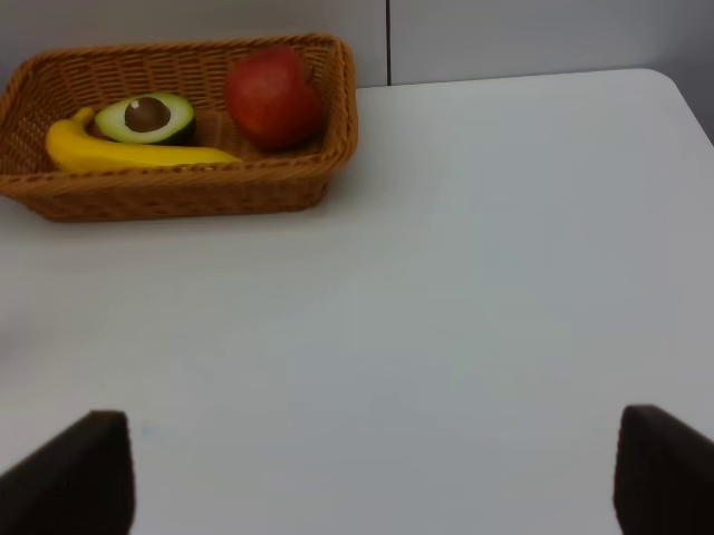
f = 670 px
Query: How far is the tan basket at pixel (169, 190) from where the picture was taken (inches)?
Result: That's 20 in.
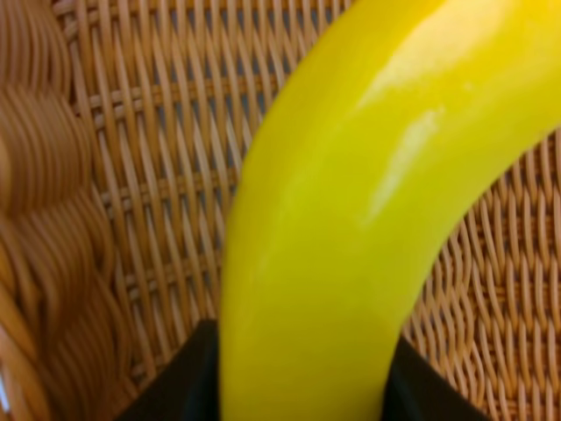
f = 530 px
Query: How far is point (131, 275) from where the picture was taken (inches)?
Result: That's 6 in.
